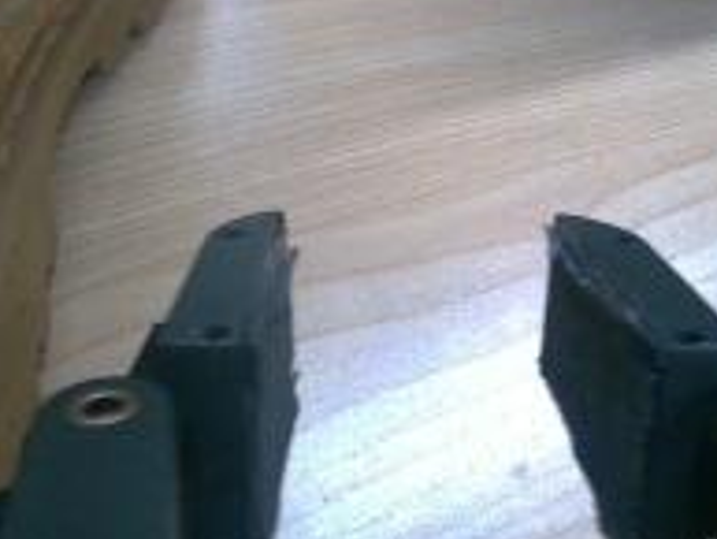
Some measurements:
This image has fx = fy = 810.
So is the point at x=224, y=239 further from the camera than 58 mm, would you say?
yes
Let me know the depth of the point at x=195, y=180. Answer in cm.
about 18.5 cm
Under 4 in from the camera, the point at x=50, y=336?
no
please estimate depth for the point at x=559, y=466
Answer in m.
about 0.157 m
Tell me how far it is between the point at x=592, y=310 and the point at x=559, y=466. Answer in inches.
about 2.9 in
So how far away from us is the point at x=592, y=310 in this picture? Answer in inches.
about 3.6 in
